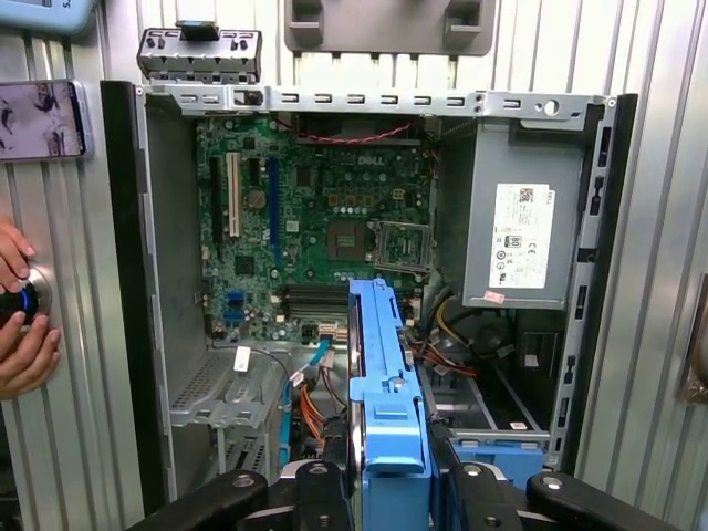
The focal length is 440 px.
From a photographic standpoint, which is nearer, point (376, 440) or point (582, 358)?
point (376, 440)

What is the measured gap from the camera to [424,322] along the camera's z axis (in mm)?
491

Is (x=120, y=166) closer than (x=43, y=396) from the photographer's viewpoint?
Yes

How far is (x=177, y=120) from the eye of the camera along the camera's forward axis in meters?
0.39

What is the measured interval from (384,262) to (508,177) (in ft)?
0.60

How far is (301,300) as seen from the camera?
48.3 cm

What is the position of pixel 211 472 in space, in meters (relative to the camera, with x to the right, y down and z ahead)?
(-0.155, 0.220, 0.474)

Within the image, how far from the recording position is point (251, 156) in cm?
45.2

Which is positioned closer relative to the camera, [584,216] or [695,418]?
[584,216]

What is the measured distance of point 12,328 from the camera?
473 mm

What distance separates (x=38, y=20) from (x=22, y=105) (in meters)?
0.09

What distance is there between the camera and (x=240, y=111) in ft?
0.97

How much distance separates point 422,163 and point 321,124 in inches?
6.55

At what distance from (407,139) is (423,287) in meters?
0.21

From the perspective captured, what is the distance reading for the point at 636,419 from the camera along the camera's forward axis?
532mm

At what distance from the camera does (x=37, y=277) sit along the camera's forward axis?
50.3 centimetres

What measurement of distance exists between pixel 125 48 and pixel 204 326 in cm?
30.5

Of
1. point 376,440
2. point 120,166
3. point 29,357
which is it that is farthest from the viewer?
point 29,357

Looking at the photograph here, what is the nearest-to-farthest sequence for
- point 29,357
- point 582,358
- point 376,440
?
point 376,440
point 582,358
point 29,357

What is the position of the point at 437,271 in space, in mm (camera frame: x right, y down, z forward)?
(86, 1, 450)

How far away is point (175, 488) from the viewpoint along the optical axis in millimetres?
372

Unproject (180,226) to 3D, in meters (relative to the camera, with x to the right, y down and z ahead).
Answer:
(-0.167, -0.043, 0.420)

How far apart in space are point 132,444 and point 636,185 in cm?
67.6
